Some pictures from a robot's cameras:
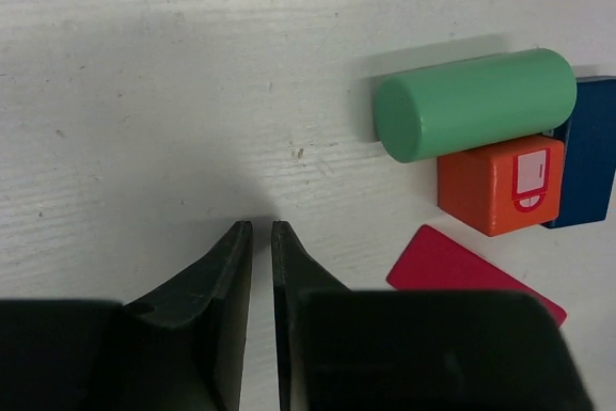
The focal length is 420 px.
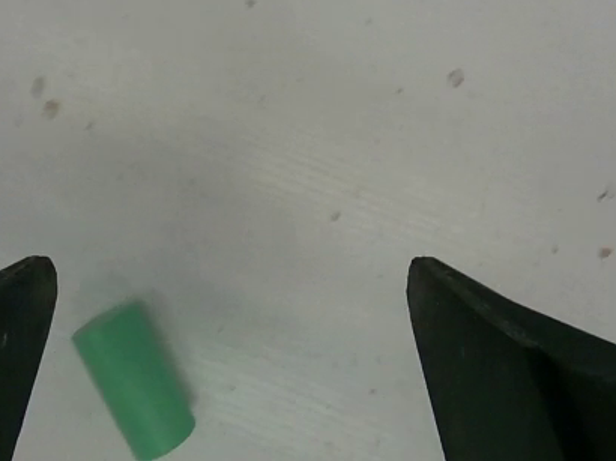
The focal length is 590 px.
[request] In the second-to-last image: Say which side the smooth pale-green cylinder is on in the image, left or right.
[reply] right
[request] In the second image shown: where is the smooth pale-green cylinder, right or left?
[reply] left
